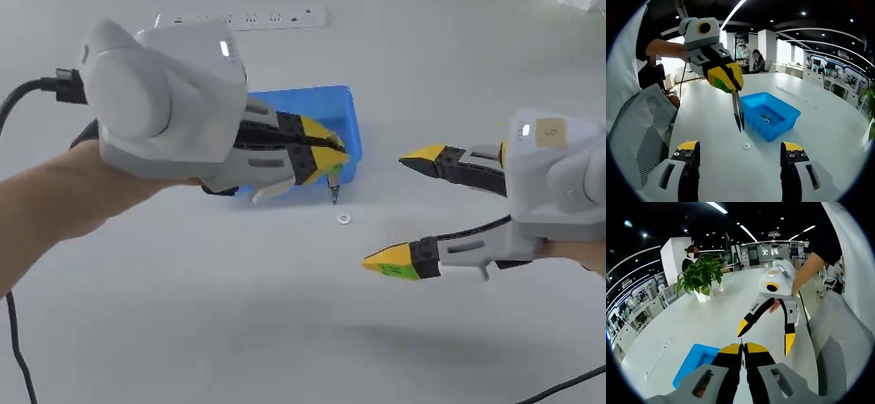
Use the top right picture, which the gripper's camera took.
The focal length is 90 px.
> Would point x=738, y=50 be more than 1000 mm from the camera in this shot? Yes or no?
yes
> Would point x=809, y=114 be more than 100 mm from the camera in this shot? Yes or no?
yes
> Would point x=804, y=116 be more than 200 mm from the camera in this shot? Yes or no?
yes
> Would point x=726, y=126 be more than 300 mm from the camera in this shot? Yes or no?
no
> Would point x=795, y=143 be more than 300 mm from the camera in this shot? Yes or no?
no
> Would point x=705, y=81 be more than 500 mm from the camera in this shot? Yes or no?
yes
